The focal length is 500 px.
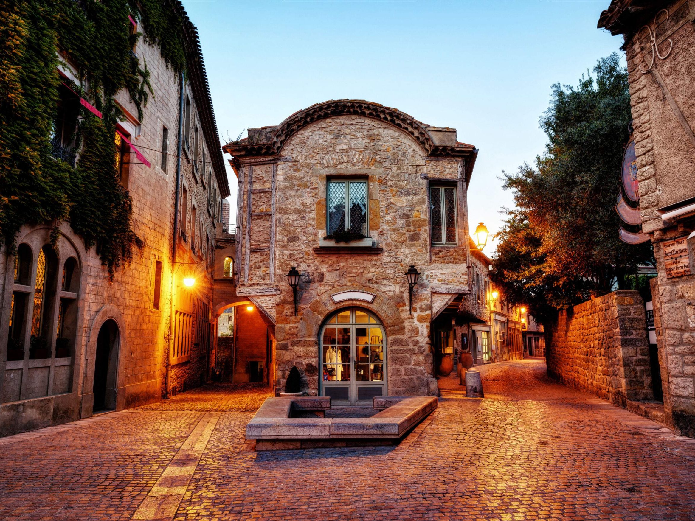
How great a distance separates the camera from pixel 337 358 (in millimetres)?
11711

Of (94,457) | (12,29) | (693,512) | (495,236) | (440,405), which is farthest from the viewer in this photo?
(495,236)

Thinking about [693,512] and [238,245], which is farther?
[238,245]

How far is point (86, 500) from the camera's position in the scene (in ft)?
15.2

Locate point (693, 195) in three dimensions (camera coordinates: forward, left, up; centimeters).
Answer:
(662, -458, 86)

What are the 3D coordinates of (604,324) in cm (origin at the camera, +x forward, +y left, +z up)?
(1122, -577, -144)

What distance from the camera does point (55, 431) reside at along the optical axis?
813 centimetres

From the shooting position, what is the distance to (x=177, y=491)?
4962 millimetres

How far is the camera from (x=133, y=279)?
1160 cm

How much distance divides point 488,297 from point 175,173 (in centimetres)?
2763

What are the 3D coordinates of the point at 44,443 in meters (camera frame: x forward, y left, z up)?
(7.15, 4.33, -2.62)

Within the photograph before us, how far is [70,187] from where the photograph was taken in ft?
29.7

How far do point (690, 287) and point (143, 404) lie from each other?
1147 centimetres

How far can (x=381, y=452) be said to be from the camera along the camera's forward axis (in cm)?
645

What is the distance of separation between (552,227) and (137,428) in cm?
1020

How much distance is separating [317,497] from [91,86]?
9.09 metres

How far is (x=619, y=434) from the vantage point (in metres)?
7.31

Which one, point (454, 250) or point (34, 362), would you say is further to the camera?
point (454, 250)

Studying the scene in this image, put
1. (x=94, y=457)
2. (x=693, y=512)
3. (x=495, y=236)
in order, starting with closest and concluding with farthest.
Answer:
(x=693, y=512) → (x=94, y=457) → (x=495, y=236)

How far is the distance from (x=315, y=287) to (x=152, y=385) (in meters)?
5.06

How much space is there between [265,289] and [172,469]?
6.17 metres

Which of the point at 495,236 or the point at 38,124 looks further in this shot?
the point at 495,236

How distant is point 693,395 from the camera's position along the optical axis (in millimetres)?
6684
